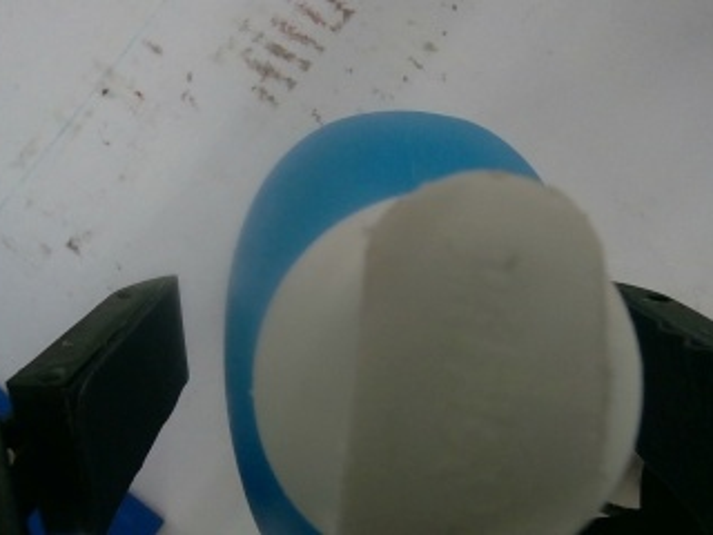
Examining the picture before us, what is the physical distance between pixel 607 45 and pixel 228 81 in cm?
18.1

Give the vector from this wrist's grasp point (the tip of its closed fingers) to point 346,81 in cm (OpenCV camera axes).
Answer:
(-0.9, -9.5, 11.7)

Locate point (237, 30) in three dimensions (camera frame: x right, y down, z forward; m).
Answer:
(-0.058, -0.114, 0.229)

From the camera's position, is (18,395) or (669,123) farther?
(669,123)

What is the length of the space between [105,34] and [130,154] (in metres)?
0.06

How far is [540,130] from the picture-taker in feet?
0.76

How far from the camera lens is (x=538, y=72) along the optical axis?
9.18 inches

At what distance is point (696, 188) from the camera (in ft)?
0.77

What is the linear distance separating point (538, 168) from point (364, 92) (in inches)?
3.53

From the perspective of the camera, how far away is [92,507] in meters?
0.07

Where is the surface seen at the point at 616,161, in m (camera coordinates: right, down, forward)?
(0.122, -0.050, 0.234)

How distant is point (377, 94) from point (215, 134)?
0.08 m

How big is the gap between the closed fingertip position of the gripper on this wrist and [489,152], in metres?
0.14

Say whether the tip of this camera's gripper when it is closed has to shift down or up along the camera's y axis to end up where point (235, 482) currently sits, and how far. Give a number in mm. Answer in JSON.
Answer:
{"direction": "down", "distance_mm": 95}

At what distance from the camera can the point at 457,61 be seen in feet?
0.76

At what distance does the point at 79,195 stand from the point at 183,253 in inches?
2.31

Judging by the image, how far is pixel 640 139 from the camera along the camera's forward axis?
234 millimetres

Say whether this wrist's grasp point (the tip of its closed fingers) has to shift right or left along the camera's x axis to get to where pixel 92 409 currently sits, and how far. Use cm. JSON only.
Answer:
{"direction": "left", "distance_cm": 4.1}

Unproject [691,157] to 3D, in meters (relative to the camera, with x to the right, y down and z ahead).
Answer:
(0.158, -0.052, 0.235)

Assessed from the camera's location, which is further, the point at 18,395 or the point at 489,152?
the point at 489,152

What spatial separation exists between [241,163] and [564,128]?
15.4 centimetres

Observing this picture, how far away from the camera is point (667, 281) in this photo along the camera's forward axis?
234 millimetres

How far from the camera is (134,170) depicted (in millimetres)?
226

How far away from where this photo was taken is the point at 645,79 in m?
0.23

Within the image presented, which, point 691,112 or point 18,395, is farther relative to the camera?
point 691,112
